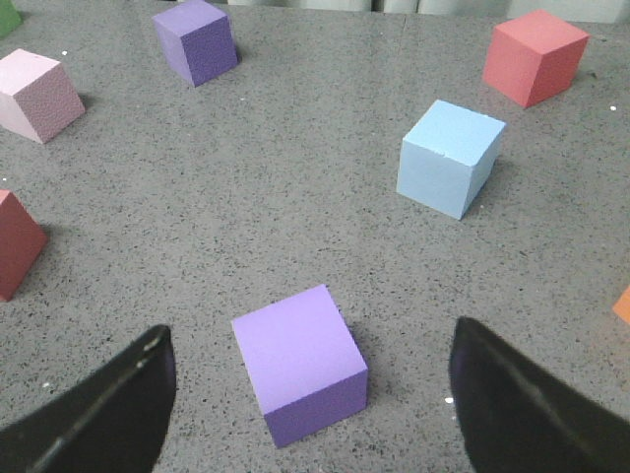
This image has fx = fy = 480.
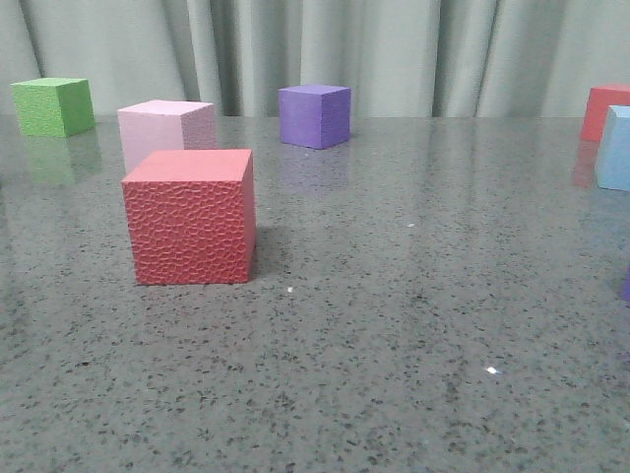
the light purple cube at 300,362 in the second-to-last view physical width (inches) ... 2.4
